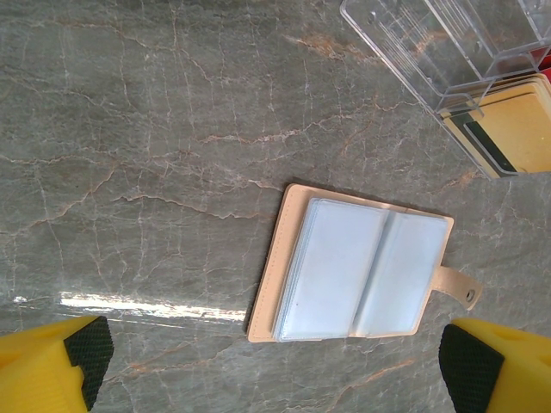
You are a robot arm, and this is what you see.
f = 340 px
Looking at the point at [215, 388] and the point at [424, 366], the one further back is the point at [424, 366].
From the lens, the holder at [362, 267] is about 234 millimeters away.
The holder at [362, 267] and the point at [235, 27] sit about 168 millimeters from each other.
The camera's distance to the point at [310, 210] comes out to 207 millimeters.
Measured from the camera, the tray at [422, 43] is 216 millimeters away.
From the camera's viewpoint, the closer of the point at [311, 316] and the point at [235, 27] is the point at [235, 27].
